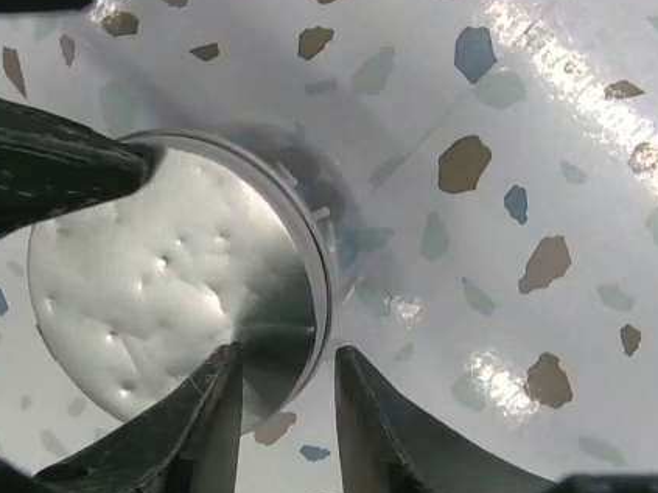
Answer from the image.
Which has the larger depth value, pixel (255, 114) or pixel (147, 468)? pixel (255, 114)
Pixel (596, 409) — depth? roughly 8.0 inches
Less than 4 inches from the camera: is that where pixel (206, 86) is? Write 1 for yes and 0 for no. 0
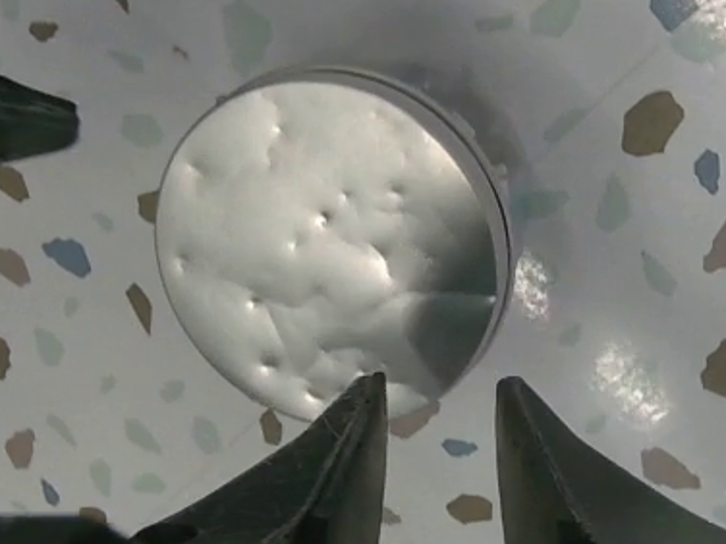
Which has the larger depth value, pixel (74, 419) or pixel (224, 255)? pixel (74, 419)
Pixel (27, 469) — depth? roughly 12.3 inches
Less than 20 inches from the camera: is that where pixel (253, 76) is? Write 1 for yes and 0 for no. 1
